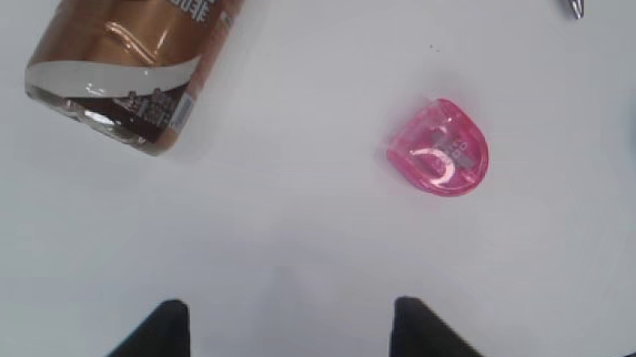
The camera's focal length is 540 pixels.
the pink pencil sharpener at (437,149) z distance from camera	242 mm
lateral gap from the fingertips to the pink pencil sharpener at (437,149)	66 mm to the right
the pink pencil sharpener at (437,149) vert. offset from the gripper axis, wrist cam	5 mm up
